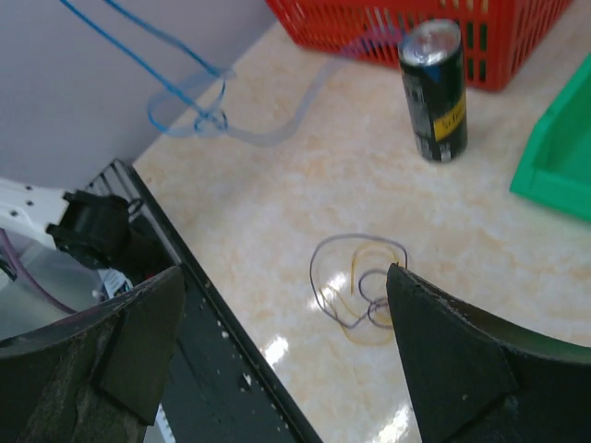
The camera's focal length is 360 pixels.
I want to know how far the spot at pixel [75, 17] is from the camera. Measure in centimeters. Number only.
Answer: 58.3
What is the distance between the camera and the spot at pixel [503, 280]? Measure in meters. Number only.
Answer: 0.340
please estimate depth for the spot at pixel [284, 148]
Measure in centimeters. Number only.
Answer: 55.3
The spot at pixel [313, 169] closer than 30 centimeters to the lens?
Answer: No.
